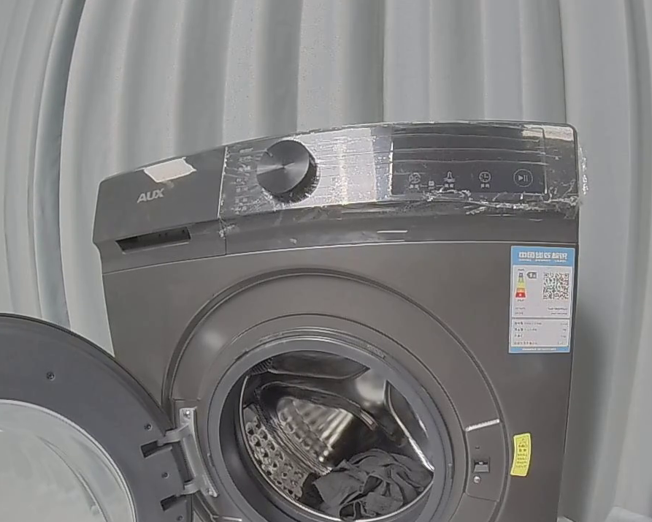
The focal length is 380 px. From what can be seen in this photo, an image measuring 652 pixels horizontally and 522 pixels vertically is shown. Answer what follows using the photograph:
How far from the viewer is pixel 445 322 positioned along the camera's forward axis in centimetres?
37.3

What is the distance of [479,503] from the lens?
363 mm

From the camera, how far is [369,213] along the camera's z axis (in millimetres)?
393

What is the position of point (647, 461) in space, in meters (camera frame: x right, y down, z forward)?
(0.786, 0.474, 0.617)

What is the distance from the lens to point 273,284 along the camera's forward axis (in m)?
0.447

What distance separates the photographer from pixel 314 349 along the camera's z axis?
426mm

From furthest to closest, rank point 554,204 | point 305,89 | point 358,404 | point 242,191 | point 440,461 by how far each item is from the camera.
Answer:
point 305,89
point 358,404
point 242,191
point 440,461
point 554,204

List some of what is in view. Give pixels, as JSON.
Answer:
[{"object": "perforated steel drum", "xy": [282, 433]}]

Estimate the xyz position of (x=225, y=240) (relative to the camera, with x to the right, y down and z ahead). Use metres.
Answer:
(-0.112, -0.025, 0.453)

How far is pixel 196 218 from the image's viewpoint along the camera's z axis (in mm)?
460

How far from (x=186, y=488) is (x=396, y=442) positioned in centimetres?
40.9

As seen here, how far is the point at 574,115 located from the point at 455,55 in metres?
0.296

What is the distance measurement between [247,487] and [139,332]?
26.3 centimetres

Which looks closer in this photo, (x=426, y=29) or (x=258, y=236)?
(x=258, y=236)

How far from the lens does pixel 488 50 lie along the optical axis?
2.617ft

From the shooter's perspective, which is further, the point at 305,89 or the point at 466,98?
the point at 305,89

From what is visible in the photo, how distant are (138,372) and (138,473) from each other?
0.448 ft

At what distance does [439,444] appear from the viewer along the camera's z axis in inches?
14.84
